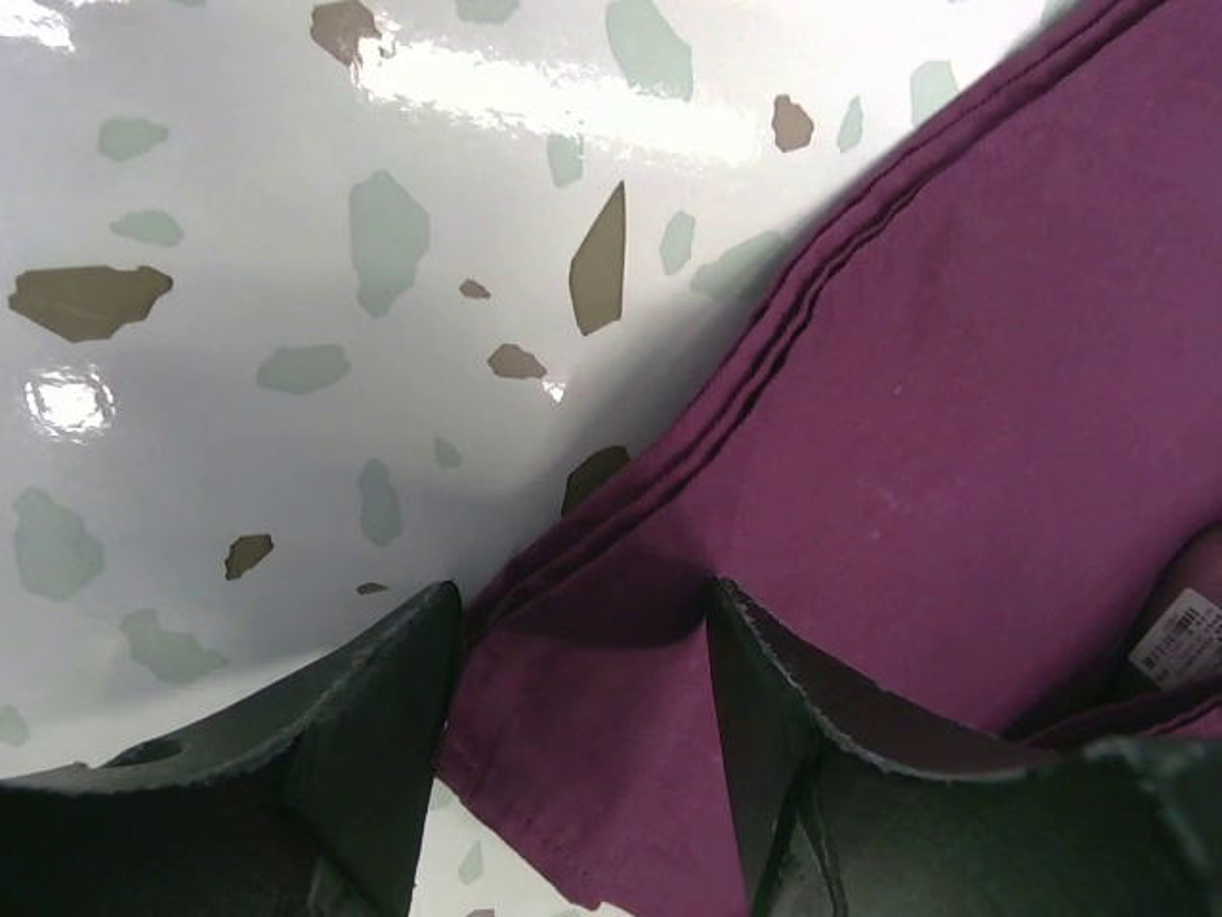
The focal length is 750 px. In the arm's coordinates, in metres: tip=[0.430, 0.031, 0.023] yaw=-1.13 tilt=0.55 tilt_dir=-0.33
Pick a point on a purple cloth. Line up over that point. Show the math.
Purple cloth: pixel (951, 467)
Spot straight below the gripper: (567, 566)
Error right in the image ≈ 0.109 m
Error up in the image ≈ 0.002 m
Image right, in the arm's axes = (cos(yaw), sin(yaw)) = (cos(-1.13), sin(-1.13)) = (0.427, -0.904)
Image up, in the arm's axes = (-sin(yaw), cos(yaw)) = (0.904, 0.427)
Move = error right × image right + error up × image up = 0.109 × (0.427, -0.904) + 0.002 × (0.904, 0.427) = (0.048, -0.098) m
Goal = tip + move = (0.430, 0.031) + (0.048, -0.098) = (0.478, -0.067) m
Length of the move = √(0.048² + (-0.098)²) = 0.109 m
Already lined up (within 0.02 m)? 0.109 ≥ 0.02, so no
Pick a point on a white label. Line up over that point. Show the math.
White label: pixel (1177, 654)
Spot straight below the gripper: (567, 566)
Error right in the image ≈ 0.245 m
Error up in the image ≈ -0.101 m
Image right, in the arm's axes = (cos(yaw), sin(yaw)) = (cos(-1.13), sin(-1.13)) = (0.427, -0.904)
Image up, in the arm's axes = (-sin(yaw), cos(yaw)) = (0.904, 0.427)
Move = error right × image right + error up × image up = 0.245 × (0.427, -0.904) + (-0.101) × (0.904, 0.427) = (0.013, -0.265) m
Goal = tip + move = (0.430, 0.031) + (0.013, -0.265) = (0.443, -0.234) m
Length of the move = √(0.013² + (-0.265)²) = 0.265 m
Already lined up (within 0.02 m)? 0.265 ≥ 0.02, so no
